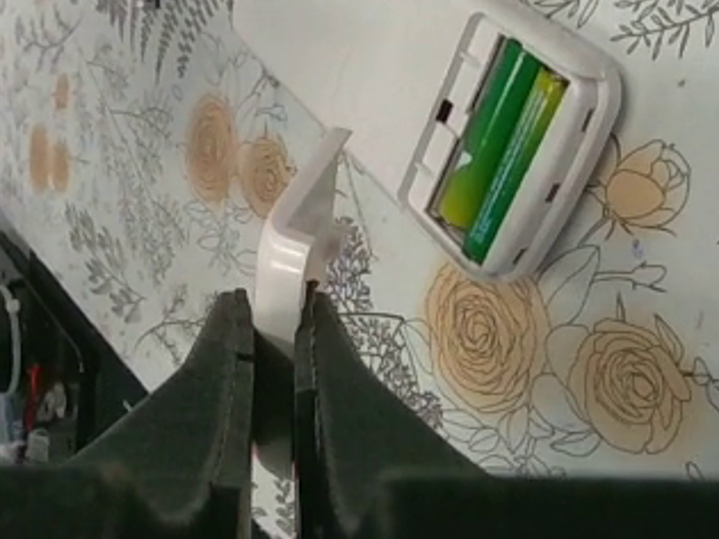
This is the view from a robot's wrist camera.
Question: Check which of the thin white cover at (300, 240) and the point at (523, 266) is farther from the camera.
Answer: The farther one is the point at (523, 266).

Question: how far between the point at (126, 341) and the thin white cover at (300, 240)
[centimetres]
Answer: The distance is about 29.3 centimetres.

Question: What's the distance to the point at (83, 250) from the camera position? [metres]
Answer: About 0.440 metres.

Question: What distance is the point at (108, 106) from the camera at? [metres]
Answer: Depth: 0.404 metres.

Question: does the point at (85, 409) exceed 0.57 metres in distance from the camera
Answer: Nope.

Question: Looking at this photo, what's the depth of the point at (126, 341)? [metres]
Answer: Looks like 0.400 metres.

